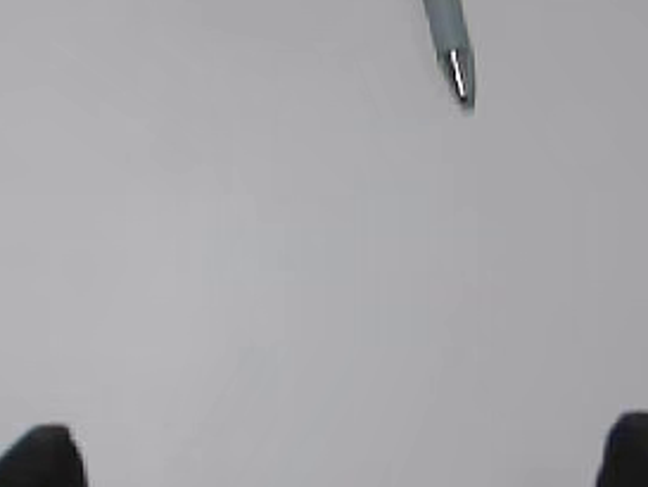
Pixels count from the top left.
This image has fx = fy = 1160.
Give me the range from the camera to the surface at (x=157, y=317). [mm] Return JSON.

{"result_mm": 337}

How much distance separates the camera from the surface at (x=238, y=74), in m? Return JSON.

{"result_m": 0.368}

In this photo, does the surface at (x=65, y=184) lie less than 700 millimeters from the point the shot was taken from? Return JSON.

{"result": true}

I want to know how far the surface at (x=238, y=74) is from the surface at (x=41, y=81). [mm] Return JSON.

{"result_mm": 62}

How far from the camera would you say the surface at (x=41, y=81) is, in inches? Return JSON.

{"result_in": 14.6}

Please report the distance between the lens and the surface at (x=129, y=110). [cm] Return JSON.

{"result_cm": 36.5}

